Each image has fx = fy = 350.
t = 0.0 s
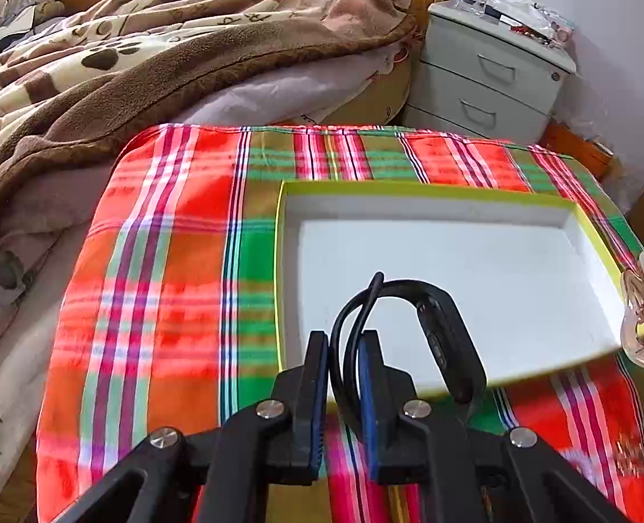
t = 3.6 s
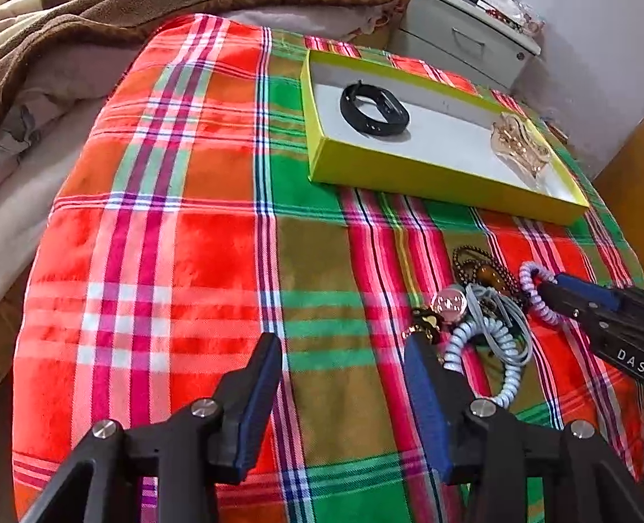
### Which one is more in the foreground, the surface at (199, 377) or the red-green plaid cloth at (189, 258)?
The surface at (199, 377) is the nearer one.

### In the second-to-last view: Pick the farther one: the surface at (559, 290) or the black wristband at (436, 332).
It would be the surface at (559, 290).

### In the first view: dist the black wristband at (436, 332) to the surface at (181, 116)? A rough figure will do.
approx 42 centimetres

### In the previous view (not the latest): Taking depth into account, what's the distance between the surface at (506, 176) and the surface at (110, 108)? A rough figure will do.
Approximately 48 centimetres.

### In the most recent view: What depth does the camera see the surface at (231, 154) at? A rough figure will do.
It's 21 centimetres away.

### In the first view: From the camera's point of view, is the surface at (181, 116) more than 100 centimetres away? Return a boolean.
false

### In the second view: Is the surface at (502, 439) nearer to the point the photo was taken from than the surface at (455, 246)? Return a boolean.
true

